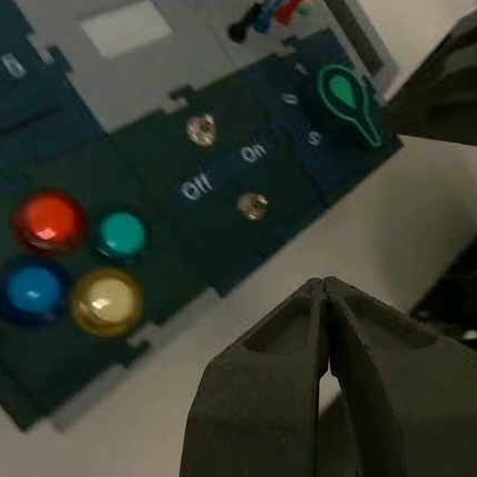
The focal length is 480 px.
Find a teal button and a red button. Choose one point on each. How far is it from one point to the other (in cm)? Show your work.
Teal button: pixel (123, 231), depth ≈ 24.1 cm
Red button: pixel (48, 216), depth ≈ 22.4 cm
Offset across the image ≈ 3.0 cm
Depth offset = 24.1 − 22.4 = 1.7 cm
Total distance = √(offset across the image² + depth offset²) = √(3.0² + 1.7²) = 3.4 cm
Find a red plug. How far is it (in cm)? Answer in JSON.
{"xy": [285, 12], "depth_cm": 33.9}
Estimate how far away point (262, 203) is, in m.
0.300
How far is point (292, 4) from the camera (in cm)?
33.2
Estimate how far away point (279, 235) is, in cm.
30.1
